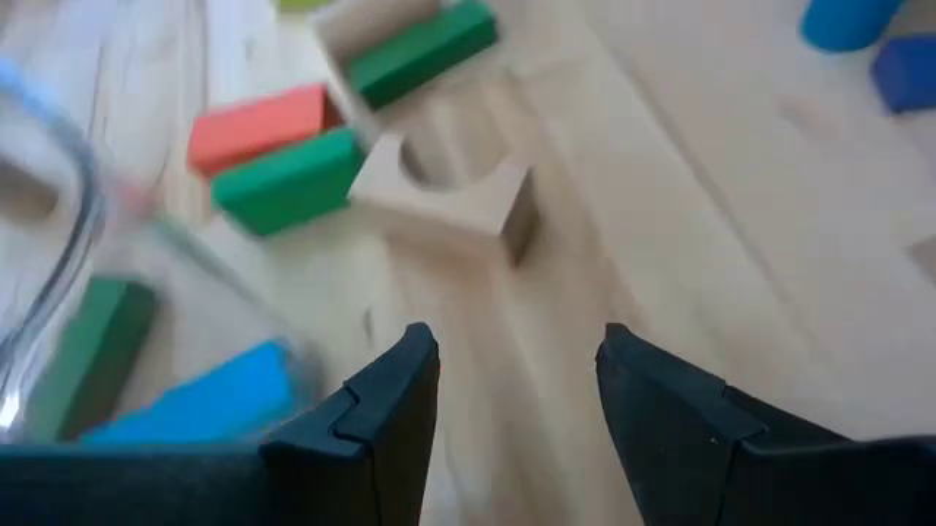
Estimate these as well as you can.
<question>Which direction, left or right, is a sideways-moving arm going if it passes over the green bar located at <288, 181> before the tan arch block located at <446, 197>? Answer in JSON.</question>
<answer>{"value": "right"}</answer>
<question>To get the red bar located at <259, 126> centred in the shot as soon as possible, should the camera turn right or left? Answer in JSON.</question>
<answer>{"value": "left"}</answer>
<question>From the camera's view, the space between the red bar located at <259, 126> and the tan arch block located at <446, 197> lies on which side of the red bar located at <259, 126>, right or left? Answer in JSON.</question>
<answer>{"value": "right"}</answer>
